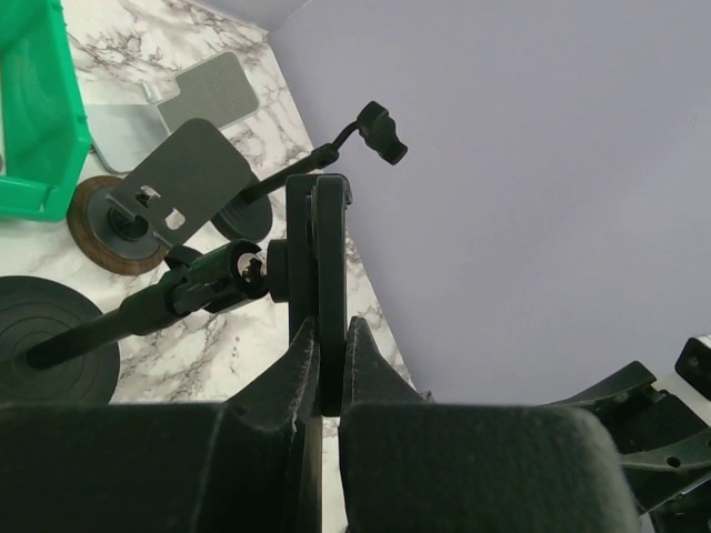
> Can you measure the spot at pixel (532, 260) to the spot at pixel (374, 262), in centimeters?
28.0 centimeters.
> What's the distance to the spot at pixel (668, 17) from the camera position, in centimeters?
58.0 centimeters.
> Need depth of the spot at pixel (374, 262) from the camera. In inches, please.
32.6 inches.
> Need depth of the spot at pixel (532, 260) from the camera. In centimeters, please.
72.5 centimeters.
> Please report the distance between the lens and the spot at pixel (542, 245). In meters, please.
0.714 meters.
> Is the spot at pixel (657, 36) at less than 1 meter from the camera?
Yes.
